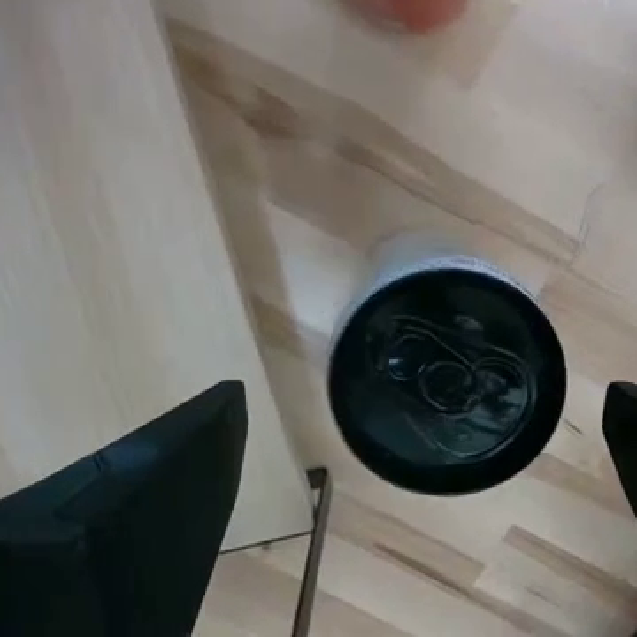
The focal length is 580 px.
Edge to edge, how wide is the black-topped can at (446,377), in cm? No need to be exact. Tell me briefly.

Somewhere near 6 centimetres.

